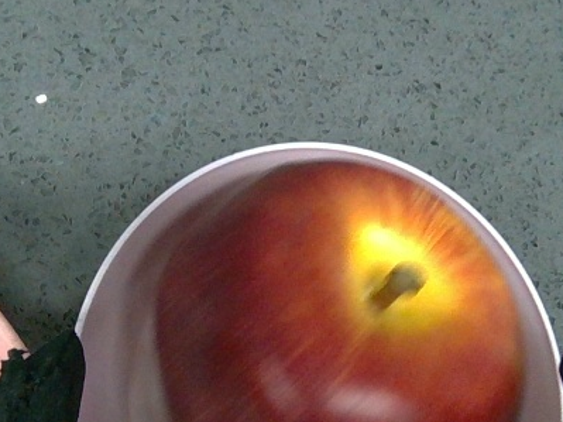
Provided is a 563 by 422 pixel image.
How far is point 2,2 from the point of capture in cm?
19.3

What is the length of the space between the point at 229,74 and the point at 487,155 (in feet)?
0.333

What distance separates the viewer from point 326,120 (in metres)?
0.207

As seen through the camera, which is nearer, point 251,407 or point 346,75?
point 251,407

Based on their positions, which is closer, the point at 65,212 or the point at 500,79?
the point at 65,212

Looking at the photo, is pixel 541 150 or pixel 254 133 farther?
pixel 541 150

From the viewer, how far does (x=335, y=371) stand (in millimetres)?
94

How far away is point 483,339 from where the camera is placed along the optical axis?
0.336ft

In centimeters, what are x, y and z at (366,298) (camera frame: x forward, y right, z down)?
(10.0, 1.5, 1.6)

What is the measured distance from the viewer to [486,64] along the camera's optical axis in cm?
23.5

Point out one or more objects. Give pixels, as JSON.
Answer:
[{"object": "bowl", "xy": [119, 367]}]

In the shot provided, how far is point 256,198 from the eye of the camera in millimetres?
111

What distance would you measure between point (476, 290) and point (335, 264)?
0.028 m

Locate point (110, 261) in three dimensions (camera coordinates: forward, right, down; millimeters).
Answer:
(120, -37, 11)

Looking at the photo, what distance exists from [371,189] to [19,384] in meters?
0.070

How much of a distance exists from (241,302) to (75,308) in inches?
3.25

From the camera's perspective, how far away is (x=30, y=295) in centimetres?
15.8

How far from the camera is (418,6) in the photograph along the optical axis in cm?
24.0
